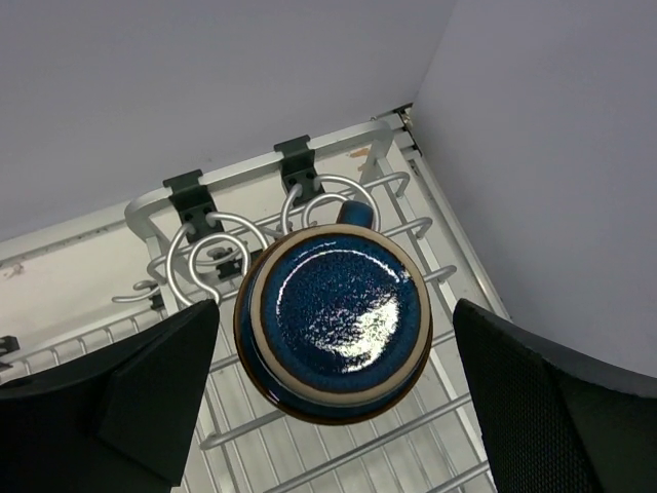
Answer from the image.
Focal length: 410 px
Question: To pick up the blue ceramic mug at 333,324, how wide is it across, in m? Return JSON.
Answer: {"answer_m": 0.060}

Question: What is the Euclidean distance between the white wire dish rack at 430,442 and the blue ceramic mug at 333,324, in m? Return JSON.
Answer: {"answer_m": 0.352}

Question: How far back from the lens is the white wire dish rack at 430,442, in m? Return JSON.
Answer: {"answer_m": 0.408}

